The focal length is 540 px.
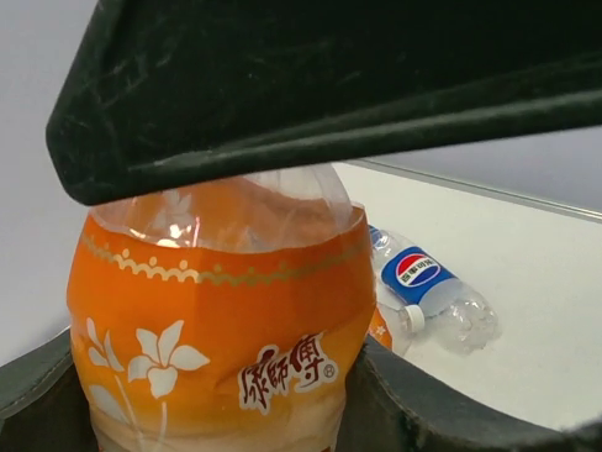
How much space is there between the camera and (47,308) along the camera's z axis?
2.311 ft

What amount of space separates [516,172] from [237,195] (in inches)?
34.03

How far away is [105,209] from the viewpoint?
87mm

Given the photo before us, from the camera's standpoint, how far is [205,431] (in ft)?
0.261

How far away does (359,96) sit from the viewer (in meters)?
0.063

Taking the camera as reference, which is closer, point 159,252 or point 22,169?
point 159,252

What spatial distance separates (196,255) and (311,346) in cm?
2.5

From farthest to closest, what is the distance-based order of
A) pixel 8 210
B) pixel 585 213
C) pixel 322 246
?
pixel 585 213
pixel 8 210
pixel 322 246

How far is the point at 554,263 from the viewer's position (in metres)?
0.716

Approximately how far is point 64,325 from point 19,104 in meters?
0.317

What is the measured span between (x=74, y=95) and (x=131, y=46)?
11 mm

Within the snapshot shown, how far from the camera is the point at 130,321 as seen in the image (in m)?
0.080

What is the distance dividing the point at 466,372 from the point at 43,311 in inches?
21.58

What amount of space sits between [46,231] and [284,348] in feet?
2.221

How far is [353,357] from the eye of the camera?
9.9 cm

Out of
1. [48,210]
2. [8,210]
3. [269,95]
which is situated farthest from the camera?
[48,210]

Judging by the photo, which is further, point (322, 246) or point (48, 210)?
point (48, 210)

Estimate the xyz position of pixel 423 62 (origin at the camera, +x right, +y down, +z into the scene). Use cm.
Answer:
(1.3, -1.8, 6.0)

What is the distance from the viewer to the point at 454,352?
621mm

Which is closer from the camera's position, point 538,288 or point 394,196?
point 538,288

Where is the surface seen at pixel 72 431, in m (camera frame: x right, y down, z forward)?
(-0.016, 0.014, 0.034)

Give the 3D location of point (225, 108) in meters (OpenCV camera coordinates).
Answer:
(-0.009, -0.014, 0.066)

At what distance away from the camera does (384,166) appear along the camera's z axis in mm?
981
